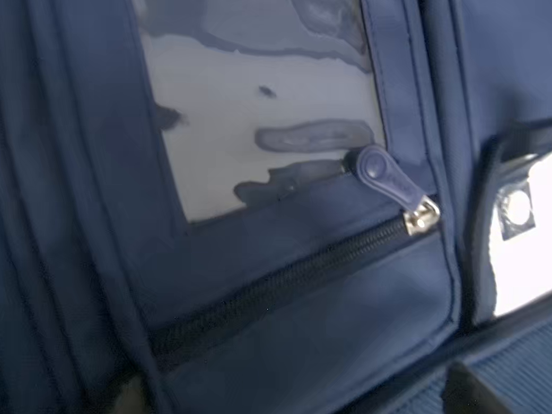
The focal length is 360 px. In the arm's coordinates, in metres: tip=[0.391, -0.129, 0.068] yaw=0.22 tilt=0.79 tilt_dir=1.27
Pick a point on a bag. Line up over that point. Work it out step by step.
Bag: pixel (280, 274)
Going straight down, the gripper lands at: (271, 373)
Error right in the picture ≈ 0.003 m
Error up in the picture ≈ 0.027 m
Picture right, in the arm's axes = (cos(yaw), sin(yaw)) = (cos(0.22), sin(0.22)) = (0.976, 0.218)
Picture up, in the arm's axes = (-sin(yaw), cos(yaw)) = (-0.218, 0.976)
Move = error right × picture right + error up × picture up = 0.003 × (0.976, 0.218) + 0.027 × (-0.218, 0.976) = (-0.003, 0.027) m
Target = tip + move = (0.391, -0.129) + (-0.003, 0.027) = (0.388, -0.102) m
Distance to move = √((-0.003)² + 0.027²) = 0.027 m
Lined up to begin with (within 0.02 m)? 0.027 ≥ 0.02, so no
